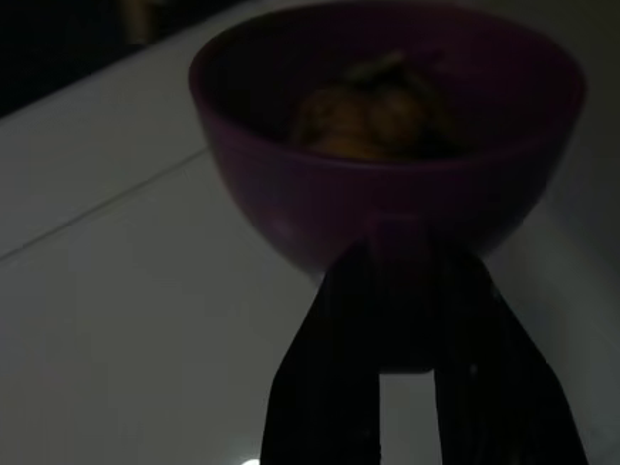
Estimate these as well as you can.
camera range to pixel 369,255 = 10.0 cm
camera depth of pixel 223,154 = 12.2 cm
pixel 223,154 → pixel 369,255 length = 4.1 cm
estimated depth of pixel 336,226 = 11.1 cm
pixel 327,341 camera depth = 8.1 cm
